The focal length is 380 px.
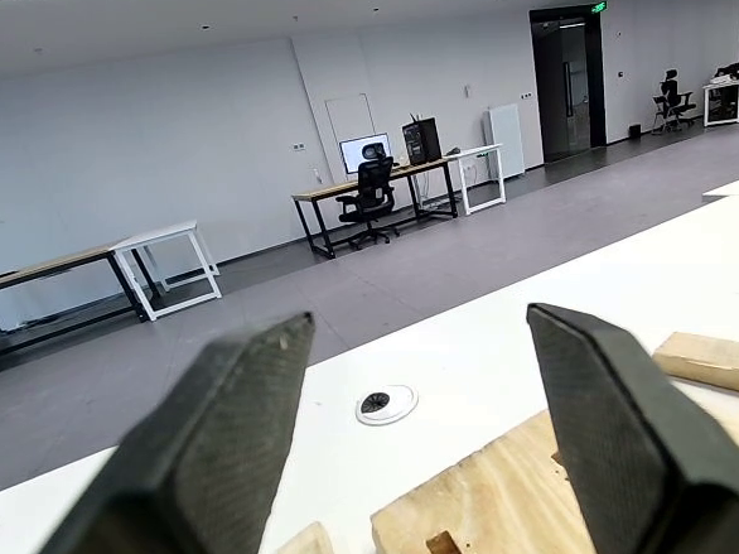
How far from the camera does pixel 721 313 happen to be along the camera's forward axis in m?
0.36

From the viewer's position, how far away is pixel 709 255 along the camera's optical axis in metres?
0.48

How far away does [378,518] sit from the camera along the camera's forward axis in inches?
8.12

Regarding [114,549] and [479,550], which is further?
[479,550]

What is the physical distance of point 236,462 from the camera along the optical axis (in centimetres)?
6.2

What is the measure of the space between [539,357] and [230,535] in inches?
2.97

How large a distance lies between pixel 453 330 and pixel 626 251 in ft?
1.04

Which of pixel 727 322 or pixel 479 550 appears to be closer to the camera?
pixel 479 550

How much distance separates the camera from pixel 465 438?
29.5cm

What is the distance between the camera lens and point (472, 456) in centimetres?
23.2

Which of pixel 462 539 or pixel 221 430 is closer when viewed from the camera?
pixel 221 430

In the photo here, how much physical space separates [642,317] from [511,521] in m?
0.31

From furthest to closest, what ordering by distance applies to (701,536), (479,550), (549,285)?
(549,285), (479,550), (701,536)

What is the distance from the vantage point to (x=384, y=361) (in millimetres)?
437

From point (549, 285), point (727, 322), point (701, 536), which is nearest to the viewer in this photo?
point (701, 536)

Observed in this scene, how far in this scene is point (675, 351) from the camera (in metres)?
0.30

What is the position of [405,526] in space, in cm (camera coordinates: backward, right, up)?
(-19.9, 2.0, -13.6)

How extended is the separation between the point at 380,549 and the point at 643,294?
0.42 m

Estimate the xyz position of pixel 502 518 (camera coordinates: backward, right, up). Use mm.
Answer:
(-188, 69, -126)

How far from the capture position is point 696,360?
0.28 metres

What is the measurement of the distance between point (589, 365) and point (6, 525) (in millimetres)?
511

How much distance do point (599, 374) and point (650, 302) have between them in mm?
447

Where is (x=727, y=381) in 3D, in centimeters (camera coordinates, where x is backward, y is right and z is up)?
(-25.9, 26.1, -7.6)
